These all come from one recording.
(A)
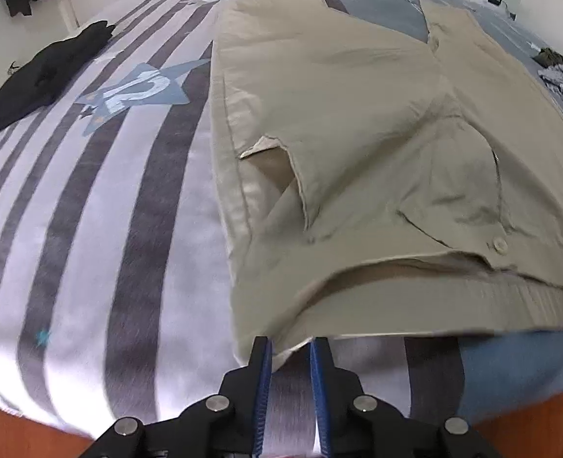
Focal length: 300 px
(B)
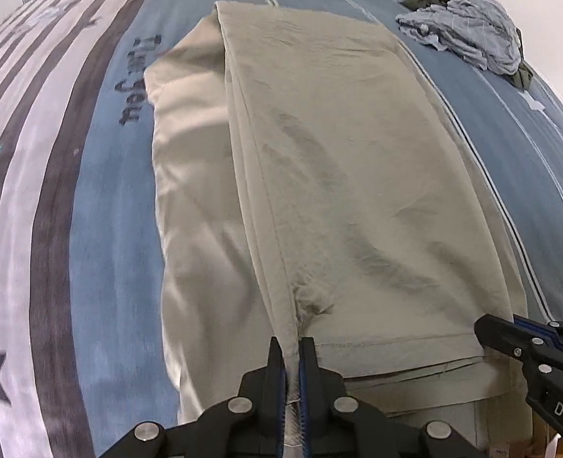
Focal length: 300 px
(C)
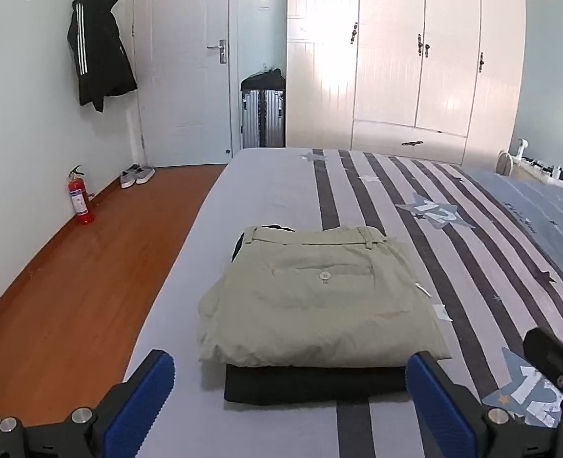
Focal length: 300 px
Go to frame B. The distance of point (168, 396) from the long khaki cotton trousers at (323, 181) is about 14.7 cm.
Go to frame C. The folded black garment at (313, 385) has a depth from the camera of 29.9 cm.
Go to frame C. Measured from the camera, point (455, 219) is 70.2 cm away.
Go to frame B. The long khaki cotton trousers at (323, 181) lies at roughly 16.1 cm from the camera.
